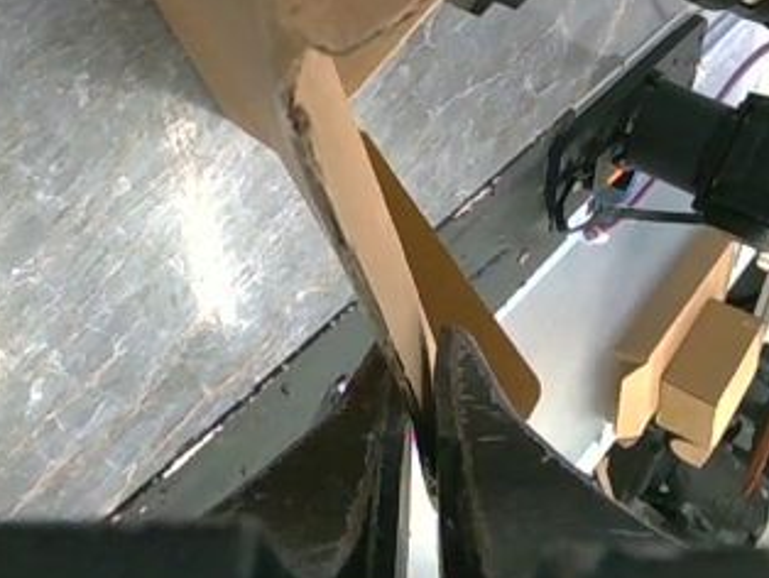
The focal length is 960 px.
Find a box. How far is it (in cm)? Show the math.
Position in the image: (708, 373)
Edge pixels: (677, 437), (739, 312)
Size in pixels = √((739 − 677)² + (437 − 312)²) = 140 px
Physical size ≈ 14.5 cm
Distance = focal length × physical size / size in pixels = 960 × 14.5 / 140 = 99.4 cm
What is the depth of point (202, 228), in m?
0.34
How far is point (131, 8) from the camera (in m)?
0.27
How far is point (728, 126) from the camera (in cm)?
59.8
